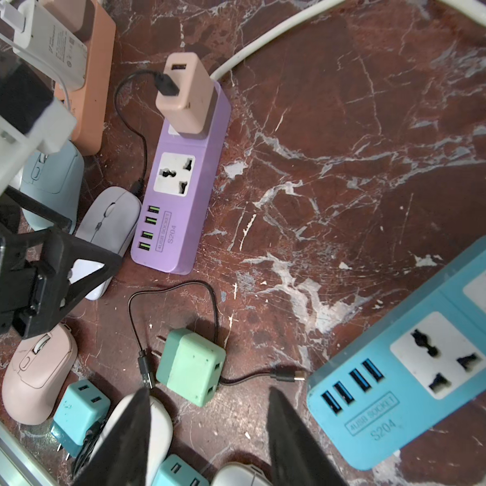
### I need the approach-axis distance from the fingertips to the blue power strip near (459,349). Answer in metres.
Approx. 0.051 meters

### Along the tool's pointing axis, how far past the tip is the pink adapter near (185,97) (metres)?
Approx. 0.150 meters

### Should you shift left or right to be lined up with the green charger near (190,366)?
Left

### How far past the fingertips, in the pointing direction, is the green charger near (190,366) (metres)?
Approx. 0.088 meters

